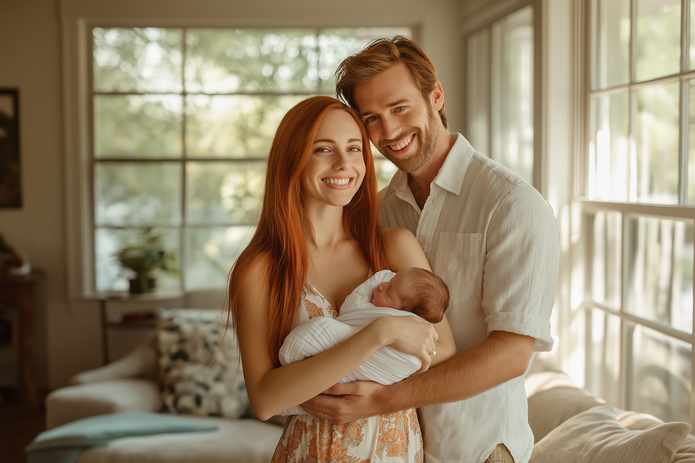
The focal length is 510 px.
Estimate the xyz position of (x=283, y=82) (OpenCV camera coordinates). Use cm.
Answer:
(-54, -125, 430)

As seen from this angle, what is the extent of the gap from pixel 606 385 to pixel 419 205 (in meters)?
1.46

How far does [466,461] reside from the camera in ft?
4.36

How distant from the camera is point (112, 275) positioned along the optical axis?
440 cm

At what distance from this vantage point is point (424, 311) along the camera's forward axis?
127 cm

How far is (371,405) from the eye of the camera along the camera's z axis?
1224 millimetres

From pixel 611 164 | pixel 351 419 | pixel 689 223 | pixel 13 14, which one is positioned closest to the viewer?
pixel 351 419

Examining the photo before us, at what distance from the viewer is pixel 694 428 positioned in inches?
66.7

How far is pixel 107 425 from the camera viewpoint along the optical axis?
8.51 ft

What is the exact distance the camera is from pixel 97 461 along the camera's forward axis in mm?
2516

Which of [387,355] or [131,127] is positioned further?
[131,127]

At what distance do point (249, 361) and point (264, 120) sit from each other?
3.32 meters

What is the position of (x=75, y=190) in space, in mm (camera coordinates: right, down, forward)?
(-2265, -344, 4246)

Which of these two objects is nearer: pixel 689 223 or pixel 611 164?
pixel 689 223

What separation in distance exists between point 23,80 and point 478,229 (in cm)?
433

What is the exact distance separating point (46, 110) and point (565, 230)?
4085mm

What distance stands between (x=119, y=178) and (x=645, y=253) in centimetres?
394

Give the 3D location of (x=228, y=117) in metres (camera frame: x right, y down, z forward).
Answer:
(-1.00, -0.96, 4.32)

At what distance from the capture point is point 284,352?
4.02 feet

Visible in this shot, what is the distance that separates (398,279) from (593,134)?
168 centimetres

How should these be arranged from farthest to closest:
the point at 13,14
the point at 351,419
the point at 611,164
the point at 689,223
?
the point at 13,14 → the point at 611,164 → the point at 689,223 → the point at 351,419

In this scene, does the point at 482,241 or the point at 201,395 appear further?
the point at 201,395

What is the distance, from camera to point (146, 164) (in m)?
4.35
